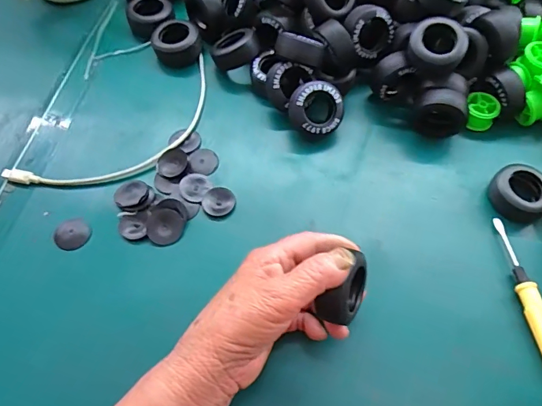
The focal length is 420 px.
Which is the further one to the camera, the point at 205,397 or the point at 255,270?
the point at 255,270

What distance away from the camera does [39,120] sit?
0.404 m

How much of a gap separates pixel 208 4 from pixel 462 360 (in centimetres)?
40.1

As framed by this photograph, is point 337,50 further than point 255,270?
Yes

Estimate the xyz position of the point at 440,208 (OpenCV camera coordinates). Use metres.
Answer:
(0.149, 0.005, 0.362)

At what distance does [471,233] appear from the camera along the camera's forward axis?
34.8 centimetres

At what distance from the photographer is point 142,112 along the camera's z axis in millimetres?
414

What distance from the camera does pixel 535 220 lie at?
0.352 meters

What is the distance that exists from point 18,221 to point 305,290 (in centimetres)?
25.1

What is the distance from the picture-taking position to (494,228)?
0.347 m

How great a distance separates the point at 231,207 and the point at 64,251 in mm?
134

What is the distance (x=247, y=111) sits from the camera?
428 mm

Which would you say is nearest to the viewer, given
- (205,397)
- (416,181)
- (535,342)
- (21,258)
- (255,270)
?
(205,397)

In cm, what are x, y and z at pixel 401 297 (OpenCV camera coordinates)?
(10.4, 7.6, 33.2)

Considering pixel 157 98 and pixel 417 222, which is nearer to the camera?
pixel 417 222

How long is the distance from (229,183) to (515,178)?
249mm

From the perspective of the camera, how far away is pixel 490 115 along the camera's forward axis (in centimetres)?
39.2

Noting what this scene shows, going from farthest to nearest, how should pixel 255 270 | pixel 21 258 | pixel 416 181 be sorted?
pixel 416 181 > pixel 21 258 > pixel 255 270

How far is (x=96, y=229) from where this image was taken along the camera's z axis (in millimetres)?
352

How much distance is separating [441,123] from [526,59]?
114mm

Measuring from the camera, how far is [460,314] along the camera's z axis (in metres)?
0.324

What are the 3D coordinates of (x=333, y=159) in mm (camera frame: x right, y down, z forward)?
(58, -40, 389)

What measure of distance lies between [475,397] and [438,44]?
12.06 inches
